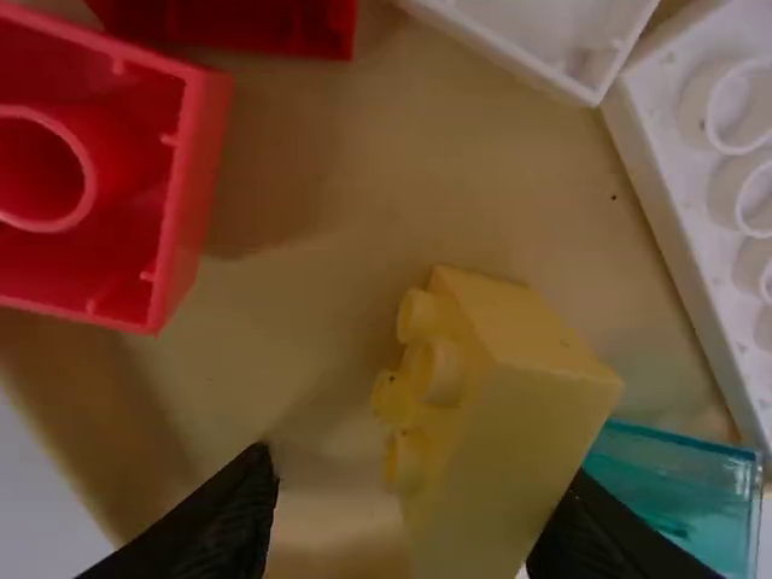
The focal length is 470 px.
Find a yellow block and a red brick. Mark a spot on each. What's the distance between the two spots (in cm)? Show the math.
Yellow block: pixel (507, 399), depth ≈ 6.0 cm
Red brick: pixel (182, 181), depth ≈ 5.1 cm
Offset across the image ≈ 4.5 cm
Depth offset = 6.0 - 5.1 = 0.9 cm
Straight-line distance = sqrt(offset across the image^2 + depth offset^2) = sqrt(4.5^2 + 0.9^2) = 4.6 cm
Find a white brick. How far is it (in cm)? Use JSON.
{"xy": [712, 205], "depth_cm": 7.2}
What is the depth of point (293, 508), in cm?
10.0
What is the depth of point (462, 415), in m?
0.061
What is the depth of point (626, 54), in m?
0.062
